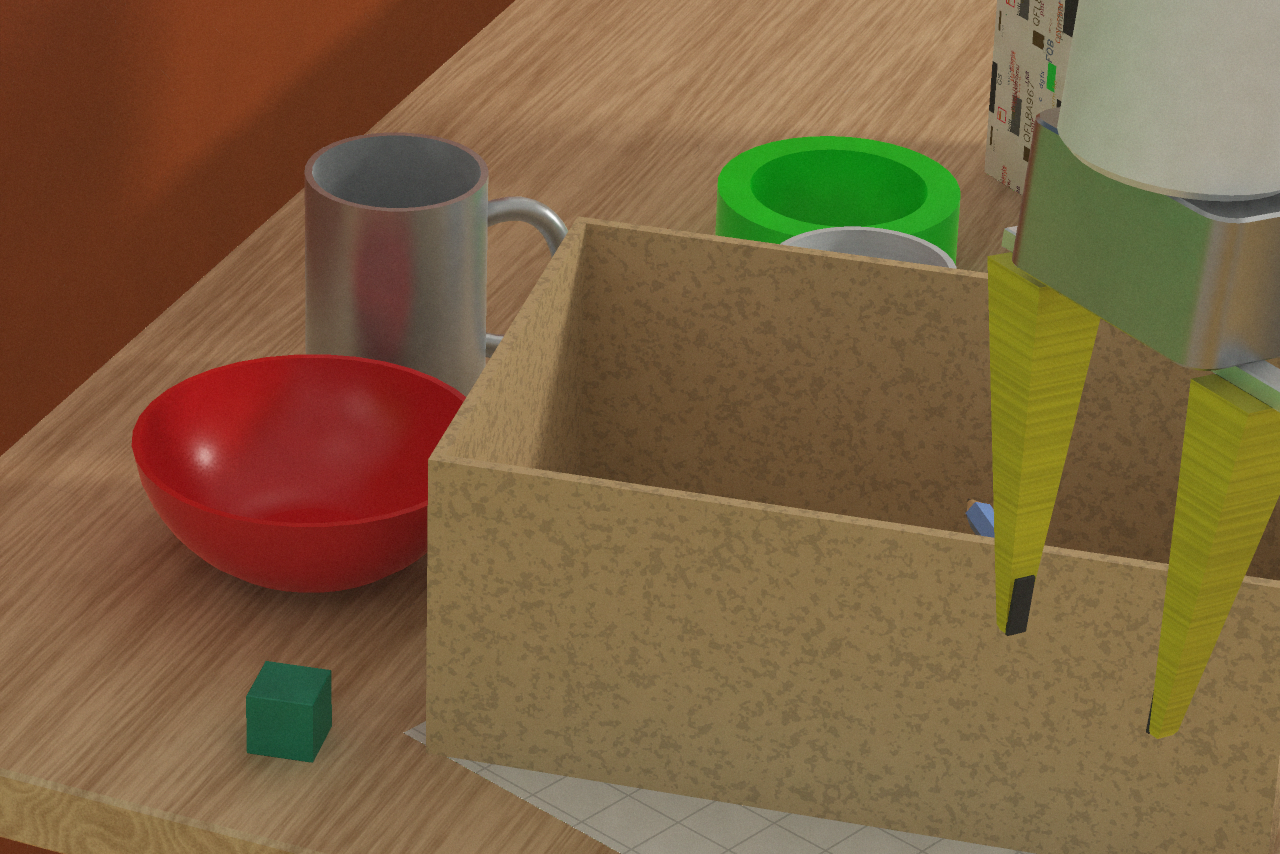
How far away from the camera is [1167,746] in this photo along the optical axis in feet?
4.947

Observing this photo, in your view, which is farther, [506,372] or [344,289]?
[344,289]

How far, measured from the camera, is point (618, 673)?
1.549m

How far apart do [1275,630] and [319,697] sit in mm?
340

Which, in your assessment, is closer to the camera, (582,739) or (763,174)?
(582,739)

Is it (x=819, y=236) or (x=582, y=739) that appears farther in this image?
(x=819, y=236)

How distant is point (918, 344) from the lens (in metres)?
1.682

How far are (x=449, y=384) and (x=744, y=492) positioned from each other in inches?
5.24

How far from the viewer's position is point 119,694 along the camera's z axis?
161.4 cm

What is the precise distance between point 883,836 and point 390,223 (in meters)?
0.343

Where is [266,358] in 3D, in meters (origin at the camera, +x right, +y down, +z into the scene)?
(-0.146, -0.027, 1.739)

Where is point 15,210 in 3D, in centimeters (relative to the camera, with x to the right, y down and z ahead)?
(-27.6, -9.6, 196.0)

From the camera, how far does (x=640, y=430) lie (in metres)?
1.730

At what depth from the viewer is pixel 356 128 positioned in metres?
2.296

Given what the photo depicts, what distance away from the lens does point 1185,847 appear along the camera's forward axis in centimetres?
152.5

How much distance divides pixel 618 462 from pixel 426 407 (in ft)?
0.257

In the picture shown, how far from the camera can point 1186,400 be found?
1.665 meters
